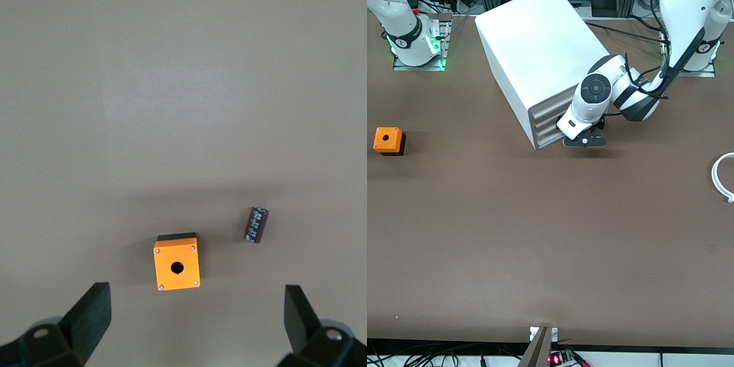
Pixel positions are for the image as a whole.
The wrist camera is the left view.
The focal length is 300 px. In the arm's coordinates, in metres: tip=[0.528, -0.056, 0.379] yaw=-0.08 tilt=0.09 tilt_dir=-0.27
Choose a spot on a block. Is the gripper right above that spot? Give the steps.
Block: at (257, 226)
Where the gripper would land: (194, 189)
Error right in the image ≈ 0.111 m
Error up in the image ≈ -0.066 m
Image right, in the arm's axes = (cos(yaw), sin(yaw)) = (cos(-0.08), sin(-0.08)) = (0.997, -0.080)
Image up, in the arm's axes = (-sin(yaw), cos(yaw)) = (0.080, 0.997)
Move = error right × image right + error up × image up = 0.111 × (0.997, -0.080) + (-0.066) × (0.080, 0.997) = (0.105, -0.075) m
New position = tip + move = (0.528, -0.056) + (0.105, -0.075) = (0.633, -0.131) m
Distance to move = √(0.105² + (-0.075)²) = 0.129 m
Lined up (within 0.02 m)? 0.129 ≥ 0.02, so no
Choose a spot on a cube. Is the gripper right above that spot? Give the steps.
Cube: at (177, 264)
Where the gripper would land: (194, 189)
Error right in the image ≈ -0.031 m
Error up in the image ≈ -0.123 m
Image right, in the arm's axes = (cos(yaw), sin(yaw)) = (cos(-0.08), sin(-0.08)) = (0.997, -0.080)
Image up, in the arm's axes = (-sin(yaw), cos(yaw)) = (0.080, 0.997)
Move = error right × image right + error up × image up = -0.031 × (0.997, -0.080) + (-0.123) × (0.080, 0.997) = (-0.041, -0.120) m
New position = tip + move = (0.528, -0.056) + (-0.041, -0.120) = (0.487, -0.176) m
Distance to move = √((-0.041)² + (-0.120)²) = 0.127 m
Lined up (within 0.02 m)? 0.127 ≥ 0.02, so no
